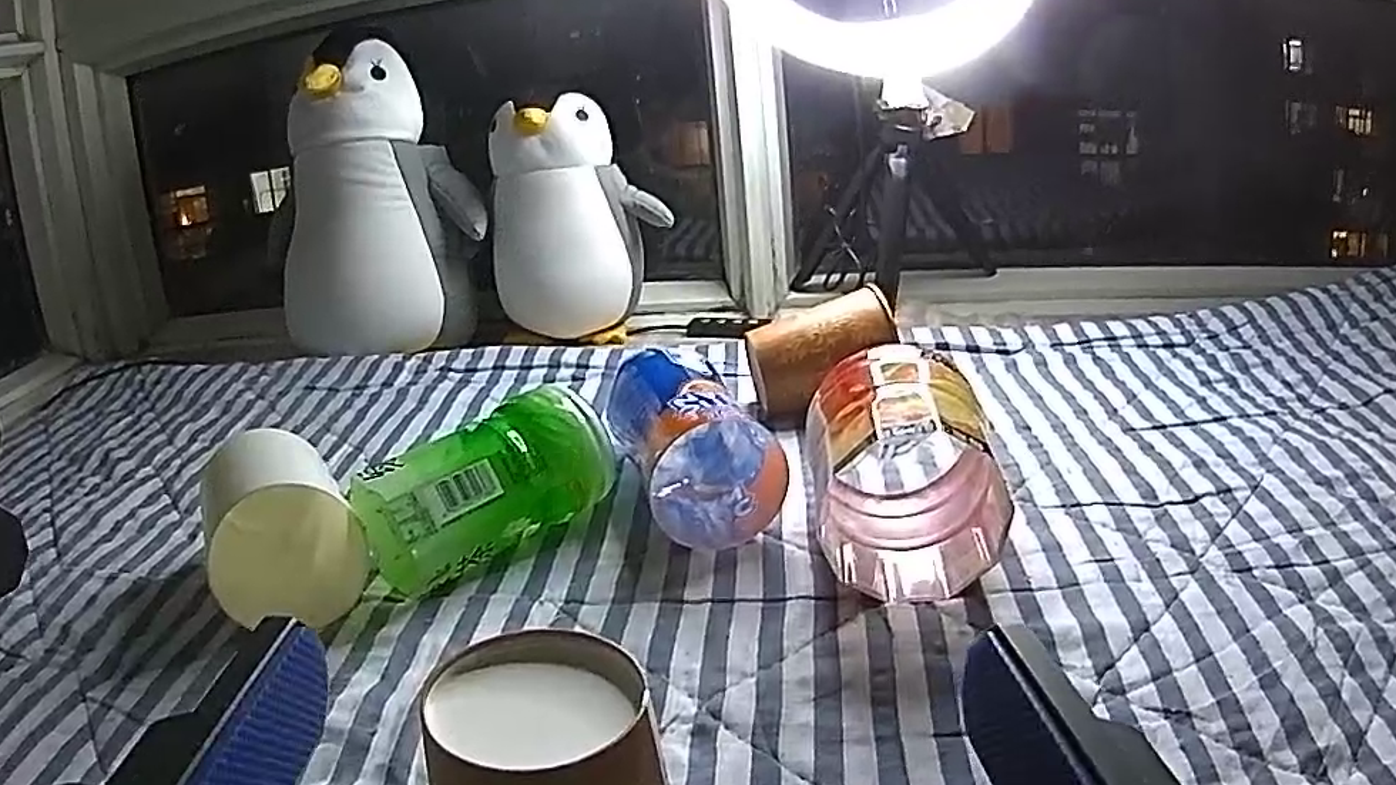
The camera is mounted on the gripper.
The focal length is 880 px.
### Where should a robot be, right or left of the green plastic bottle located at 475,493, to pull it away from the side edge of the picture it's nearest?
Right

### Assuming x increases rightward, does the green plastic bottle located at 475,493 have a smaller x-coordinate than the image's centre pixel?
Yes

